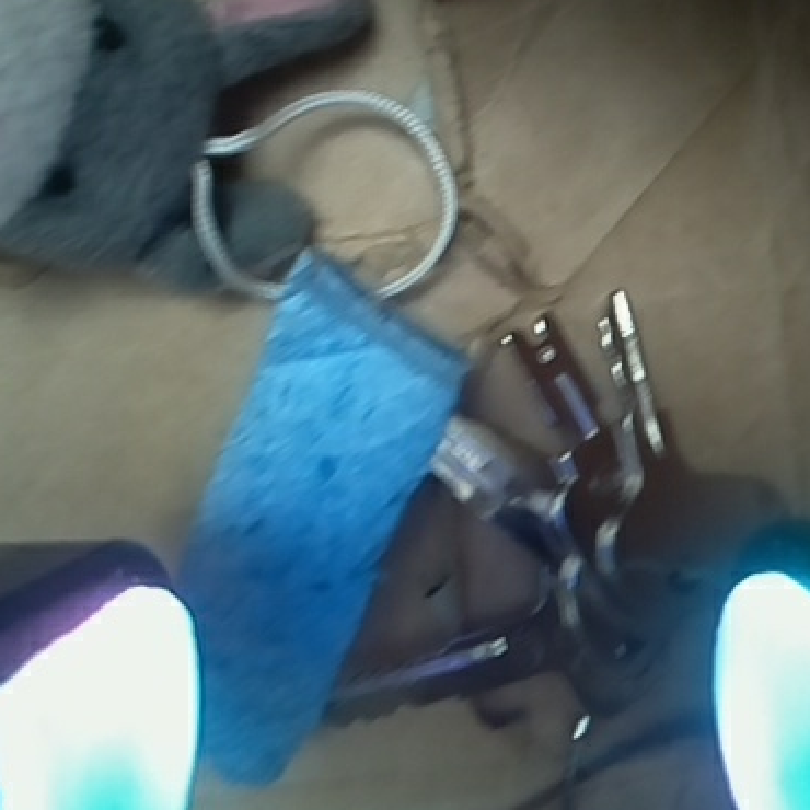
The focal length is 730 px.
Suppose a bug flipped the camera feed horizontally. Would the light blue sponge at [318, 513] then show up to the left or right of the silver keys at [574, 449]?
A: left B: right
B
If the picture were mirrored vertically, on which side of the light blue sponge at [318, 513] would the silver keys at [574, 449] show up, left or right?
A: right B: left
A
